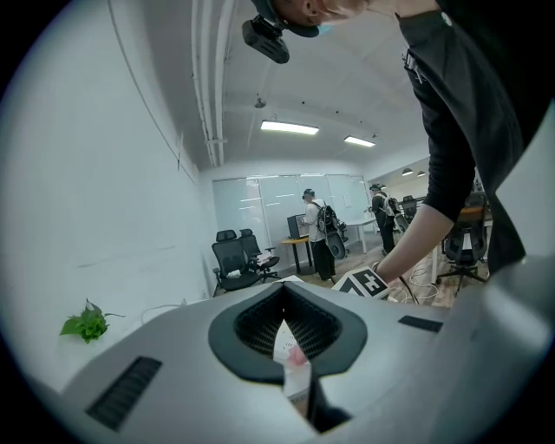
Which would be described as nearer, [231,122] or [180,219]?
[180,219]

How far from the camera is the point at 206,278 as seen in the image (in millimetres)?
1897

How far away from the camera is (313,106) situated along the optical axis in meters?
2.50

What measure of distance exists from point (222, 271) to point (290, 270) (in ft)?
5.48

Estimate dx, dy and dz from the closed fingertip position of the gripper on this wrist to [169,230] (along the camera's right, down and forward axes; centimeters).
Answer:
(-103.4, 3.8, 89.9)

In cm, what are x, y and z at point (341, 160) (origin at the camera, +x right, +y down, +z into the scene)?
(222.7, -215.8, 424.0)

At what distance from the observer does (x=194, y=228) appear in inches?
72.01

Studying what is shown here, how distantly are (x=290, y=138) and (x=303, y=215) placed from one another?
7.453 feet

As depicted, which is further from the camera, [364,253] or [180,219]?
[364,253]

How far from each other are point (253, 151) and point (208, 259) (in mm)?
2755

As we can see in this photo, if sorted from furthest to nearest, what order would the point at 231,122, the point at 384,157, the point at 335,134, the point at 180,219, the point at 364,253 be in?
the point at 384,157, the point at 335,134, the point at 364,253, the point at 231,122, the point at 180,219

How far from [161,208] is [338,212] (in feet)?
13.76

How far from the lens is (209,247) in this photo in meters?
2.48

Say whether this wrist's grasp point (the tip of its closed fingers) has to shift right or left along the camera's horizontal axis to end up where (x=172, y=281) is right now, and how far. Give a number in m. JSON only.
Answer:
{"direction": "left", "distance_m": 0.905}

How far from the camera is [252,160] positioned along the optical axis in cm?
308.4

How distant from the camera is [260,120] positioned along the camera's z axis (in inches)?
98.99

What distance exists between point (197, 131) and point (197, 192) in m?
1.29

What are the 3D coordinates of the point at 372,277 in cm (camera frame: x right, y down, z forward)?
(16.2, 9.9, 19.0)

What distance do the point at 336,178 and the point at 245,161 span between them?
2.90 m

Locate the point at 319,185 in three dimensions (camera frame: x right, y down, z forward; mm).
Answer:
(1200, -1062, 3765)

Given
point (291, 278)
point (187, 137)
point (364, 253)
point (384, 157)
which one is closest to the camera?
point (291, 278)

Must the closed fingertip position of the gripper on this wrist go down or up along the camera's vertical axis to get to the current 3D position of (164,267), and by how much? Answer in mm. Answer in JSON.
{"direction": "down", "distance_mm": 313}

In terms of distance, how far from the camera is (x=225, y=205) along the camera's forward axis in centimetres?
278.3

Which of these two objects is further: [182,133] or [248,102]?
[248,102]

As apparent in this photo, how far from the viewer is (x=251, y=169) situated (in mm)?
3060

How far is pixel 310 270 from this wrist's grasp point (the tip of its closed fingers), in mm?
2919

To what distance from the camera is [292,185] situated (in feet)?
11.29
